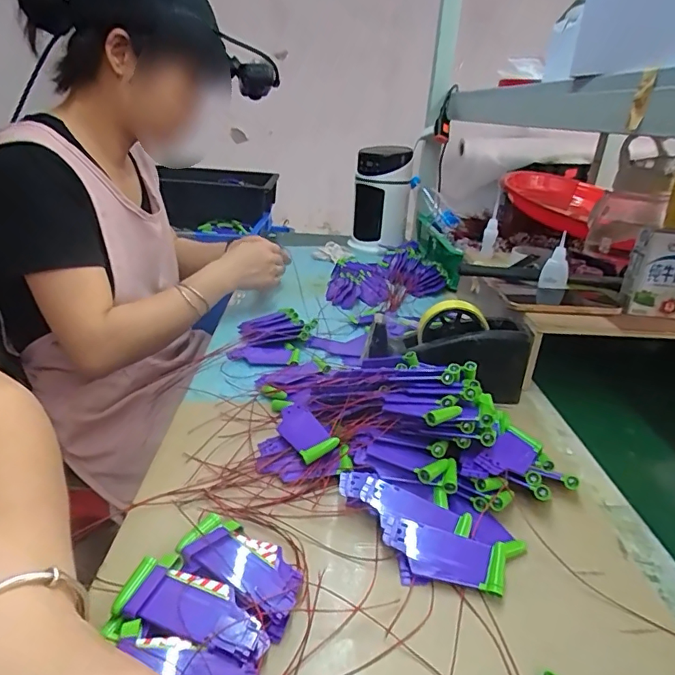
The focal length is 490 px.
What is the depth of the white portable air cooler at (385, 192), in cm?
115.6
